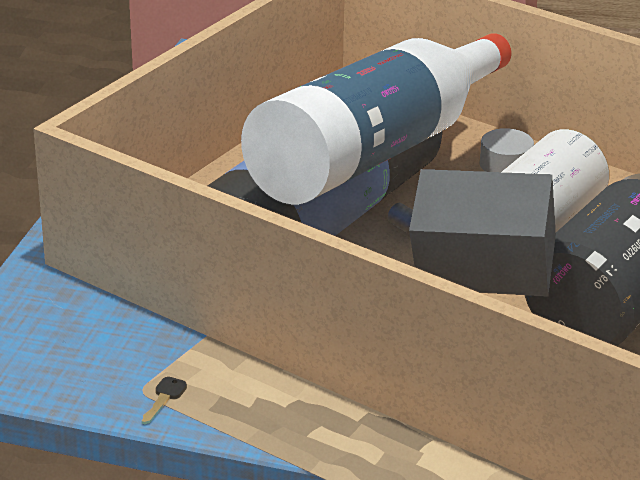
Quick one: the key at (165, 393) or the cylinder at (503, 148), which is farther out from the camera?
The cylinder lies farther out.

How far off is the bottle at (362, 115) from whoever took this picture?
Close to 126cm.

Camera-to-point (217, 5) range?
I'd estimate 270cm.

